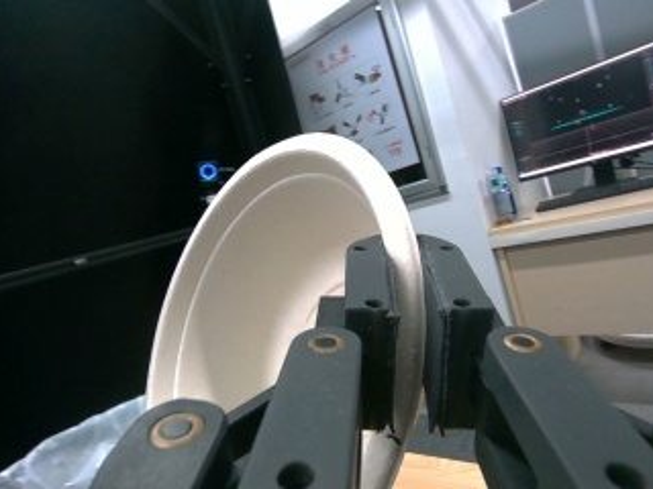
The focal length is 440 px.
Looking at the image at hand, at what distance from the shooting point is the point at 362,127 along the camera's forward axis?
1730 millimetres

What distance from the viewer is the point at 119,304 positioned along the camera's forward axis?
55.43 inches

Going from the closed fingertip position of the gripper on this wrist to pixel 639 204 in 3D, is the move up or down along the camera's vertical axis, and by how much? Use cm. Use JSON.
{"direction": "up", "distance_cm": 12.6}

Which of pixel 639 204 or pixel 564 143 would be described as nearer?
pixel 639 204

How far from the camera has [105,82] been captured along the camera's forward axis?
4.816 ft

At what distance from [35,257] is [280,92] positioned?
0.989 m

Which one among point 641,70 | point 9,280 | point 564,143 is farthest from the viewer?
point 564,143

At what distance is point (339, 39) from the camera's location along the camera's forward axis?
66.32 inches

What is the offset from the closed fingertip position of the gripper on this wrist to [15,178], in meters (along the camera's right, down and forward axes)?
(-0.857, -0.188, 1.151)

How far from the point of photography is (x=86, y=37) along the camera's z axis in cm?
144.6

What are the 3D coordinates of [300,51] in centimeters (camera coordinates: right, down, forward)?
(-10.0, -78.7, 181.6)

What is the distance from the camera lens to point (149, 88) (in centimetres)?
156.8

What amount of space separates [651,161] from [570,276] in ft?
2.225

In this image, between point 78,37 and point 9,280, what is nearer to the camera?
point 9,280

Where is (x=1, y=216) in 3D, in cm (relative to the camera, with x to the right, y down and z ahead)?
(-85.1, -7.3, 122.7)

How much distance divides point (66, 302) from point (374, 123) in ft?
3.866

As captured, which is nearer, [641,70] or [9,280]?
[9,280]

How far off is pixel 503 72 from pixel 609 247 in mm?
940

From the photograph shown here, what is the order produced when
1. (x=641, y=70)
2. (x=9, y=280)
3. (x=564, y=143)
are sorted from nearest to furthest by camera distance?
(x=9, y=280), (x=641, y=70), (x=564, y=143)

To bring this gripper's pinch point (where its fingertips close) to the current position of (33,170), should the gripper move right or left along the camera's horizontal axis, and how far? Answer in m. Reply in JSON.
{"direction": "left", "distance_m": 0.831}

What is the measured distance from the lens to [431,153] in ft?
5.142

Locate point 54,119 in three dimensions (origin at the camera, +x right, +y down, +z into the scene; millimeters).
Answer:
(-792, -367, 1353)

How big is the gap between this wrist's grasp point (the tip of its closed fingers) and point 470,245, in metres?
1.551

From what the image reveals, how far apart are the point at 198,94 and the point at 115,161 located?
0.429 m

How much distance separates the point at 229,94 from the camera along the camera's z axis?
172.1 centimetres

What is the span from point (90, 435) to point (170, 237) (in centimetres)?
125.3

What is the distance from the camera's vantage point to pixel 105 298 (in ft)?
4.534
